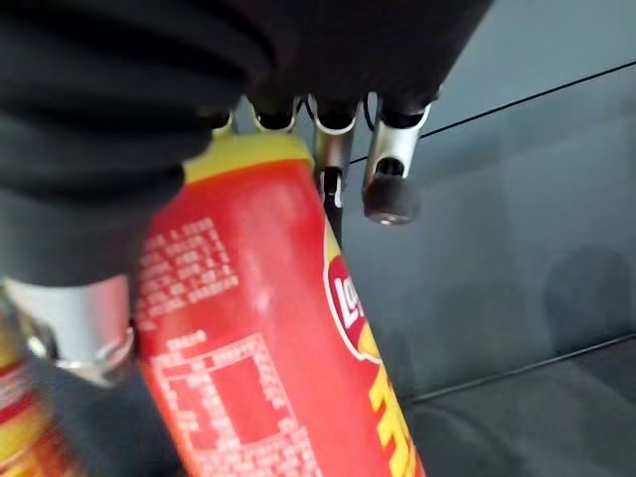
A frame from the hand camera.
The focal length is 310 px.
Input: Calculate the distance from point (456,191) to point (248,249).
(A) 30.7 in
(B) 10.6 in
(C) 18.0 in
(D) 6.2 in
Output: (B)
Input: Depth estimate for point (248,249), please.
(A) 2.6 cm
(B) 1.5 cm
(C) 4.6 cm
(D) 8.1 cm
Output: (D)
